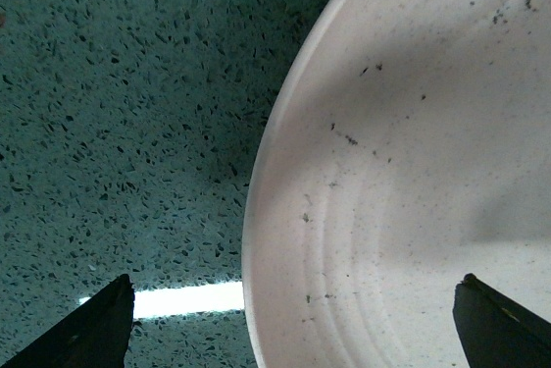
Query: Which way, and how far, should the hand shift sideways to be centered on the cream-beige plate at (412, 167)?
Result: It's 0.037 m right.
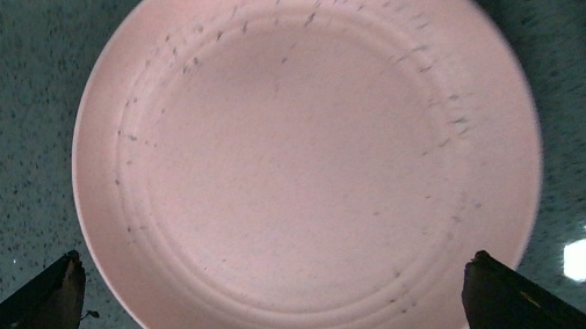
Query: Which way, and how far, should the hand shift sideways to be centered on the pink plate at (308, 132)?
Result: It's 0.032 m right.
